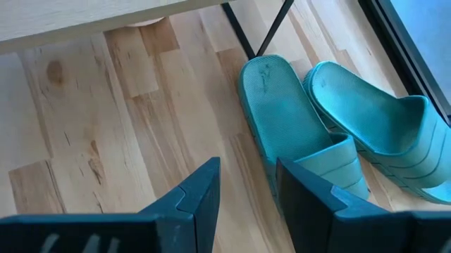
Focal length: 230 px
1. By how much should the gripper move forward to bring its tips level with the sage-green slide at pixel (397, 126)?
19.8 centimetres.
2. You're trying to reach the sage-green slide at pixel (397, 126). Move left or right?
Right.
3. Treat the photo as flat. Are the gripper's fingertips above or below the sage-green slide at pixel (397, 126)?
Below.
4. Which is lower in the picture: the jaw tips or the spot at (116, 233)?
The spot at (116, 233).
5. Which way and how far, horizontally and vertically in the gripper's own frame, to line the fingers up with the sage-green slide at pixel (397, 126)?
Right: 22.0 centimetres / down: 5.4 centimetres.
